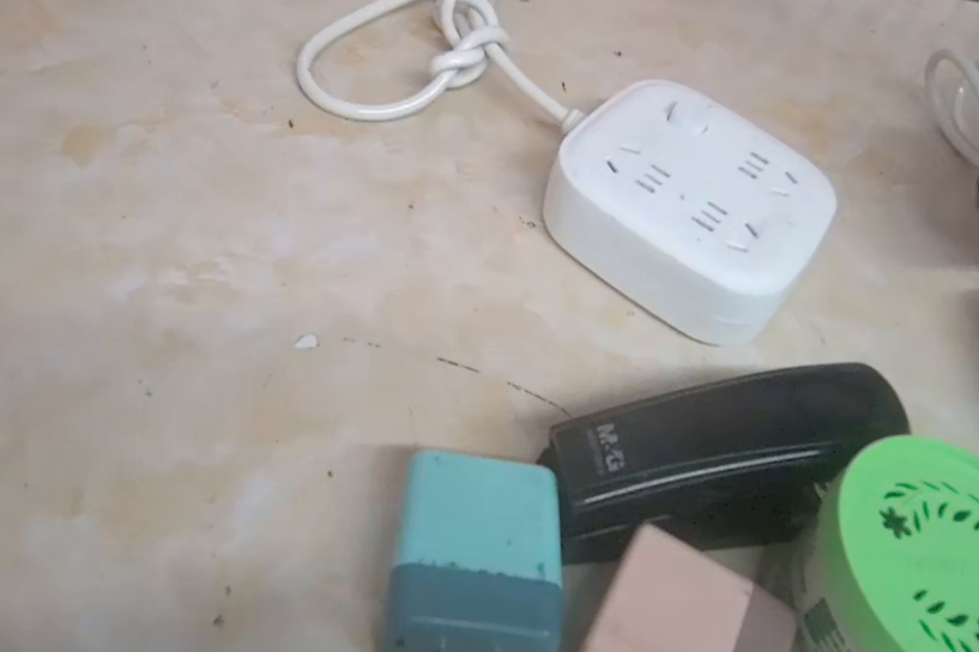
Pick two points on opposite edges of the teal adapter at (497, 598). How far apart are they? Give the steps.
Real size ≈ 4.1 cm
Opposite edges: (389, 582), (562, 608)
Size in pixels = √((562 − 389)² + (608 − 582)²) = 175 px
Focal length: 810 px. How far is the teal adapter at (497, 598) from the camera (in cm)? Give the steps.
Depth = focal length × real size ÷ size in pixels = 810 × 4.1 ÷ 175 = 19.0 cm
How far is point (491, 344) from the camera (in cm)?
26.9
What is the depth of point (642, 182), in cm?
29.4
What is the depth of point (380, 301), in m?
0.270
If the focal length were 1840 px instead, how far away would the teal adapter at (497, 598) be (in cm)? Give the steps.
Depth = focal length × real size ÷ size in pixels = 1840 × 4.1 ÷ 175 = 43.1 cm
